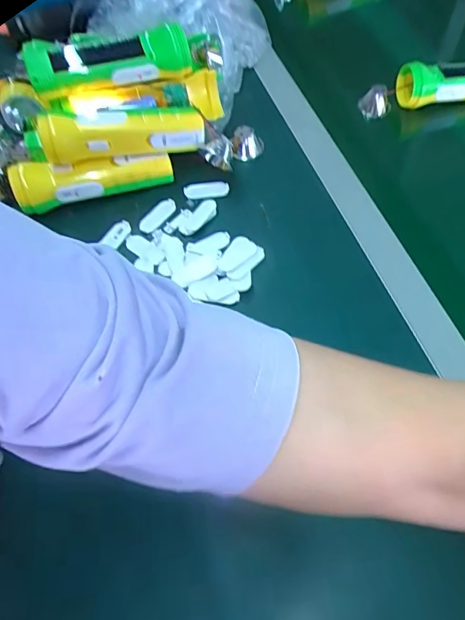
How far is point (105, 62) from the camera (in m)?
0.443
